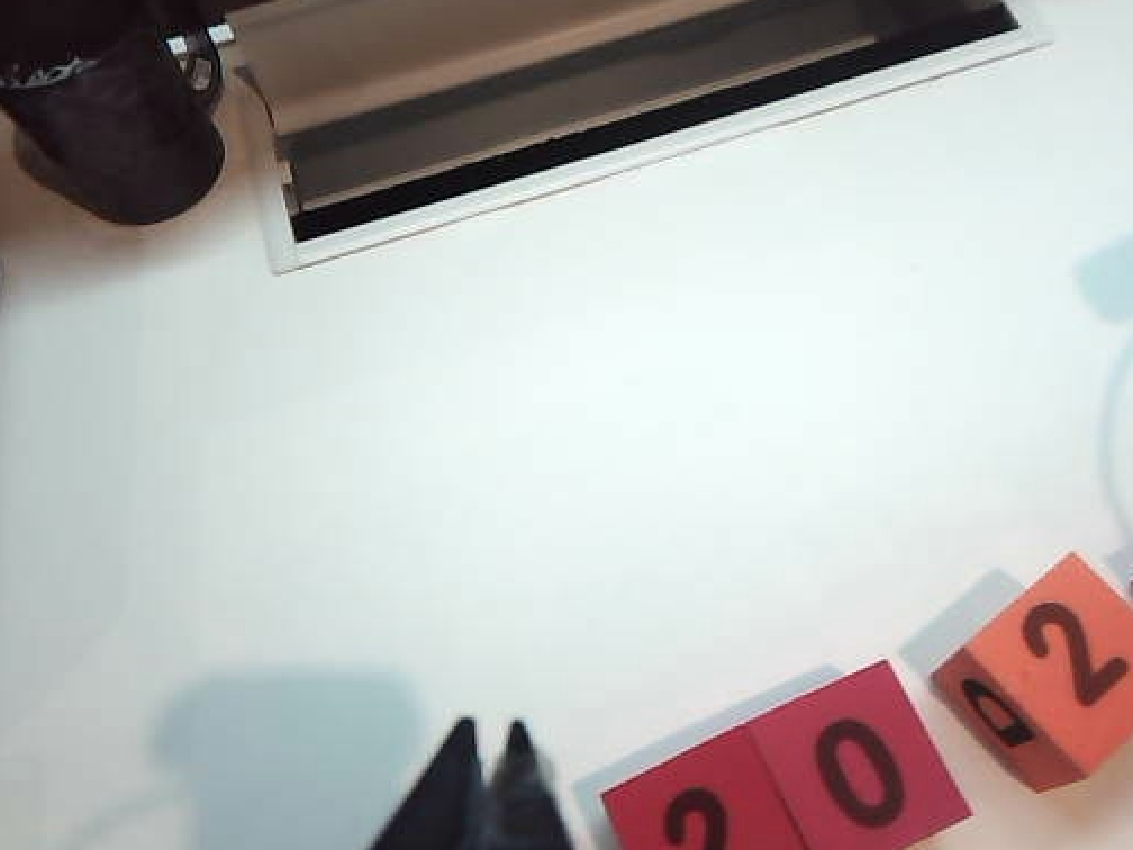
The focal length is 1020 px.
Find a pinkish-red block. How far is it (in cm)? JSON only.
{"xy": [850, 754], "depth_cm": 31.7}
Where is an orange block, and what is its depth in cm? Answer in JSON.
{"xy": [1055, 684], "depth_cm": 32.1}
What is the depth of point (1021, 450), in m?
0.411
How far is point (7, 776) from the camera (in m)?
0.384
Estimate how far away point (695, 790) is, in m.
0.315
